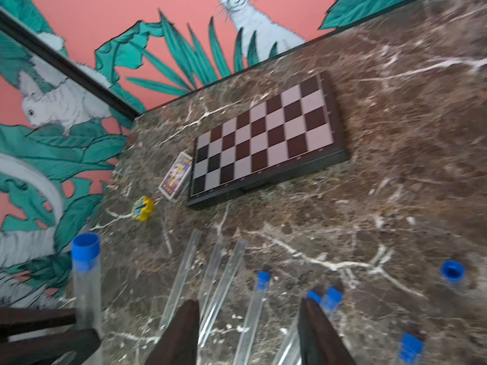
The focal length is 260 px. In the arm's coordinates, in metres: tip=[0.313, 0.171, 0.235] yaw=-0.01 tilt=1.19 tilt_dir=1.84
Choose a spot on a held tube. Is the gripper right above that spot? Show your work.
Held tube: pixel (85, 297)
Where the gripper would land: (379, 347)
Gap right in the picture ~ -0.128 m
Gap up in the picture ~ 0.018 m
Picture right, in the arm's axes = (cos(yaw), sin(yaw)) = (cos(-0.01), sin(-0.01)) = (1.000, -0.010)
Picture up, in the arm's axes = (-sin(yaw), cos(yaw)) = (0.010, 1.000)
Move = gap right * picture right + gap up * picture up = -0.128 * (1.000, -0.010) + 0.018 * (0.010, 1.000) = (-0.128, 0.019) m
Goal = tip + move = (0.313, 0.171) + (-0.128, 0.019) = (0.185, 0.190) m
Distance to move = sqrt((-0.128)**2 + 0.019**2) = 0.129 m
Lined up (within 0.02 m)? 0.129 >= 0.02, so no
